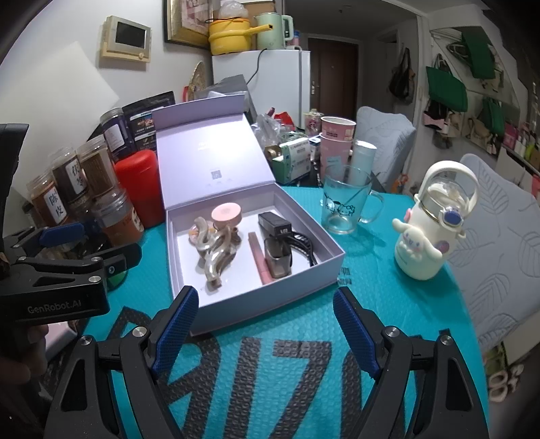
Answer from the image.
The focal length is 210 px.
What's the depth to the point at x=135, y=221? 13.4 inches
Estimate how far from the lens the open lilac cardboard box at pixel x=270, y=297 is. 9.5 inches
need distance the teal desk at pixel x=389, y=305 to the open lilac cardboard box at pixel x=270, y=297 7.0 inches
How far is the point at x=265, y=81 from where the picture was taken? 36.1 inches
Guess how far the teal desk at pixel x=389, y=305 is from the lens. 9.9 inches
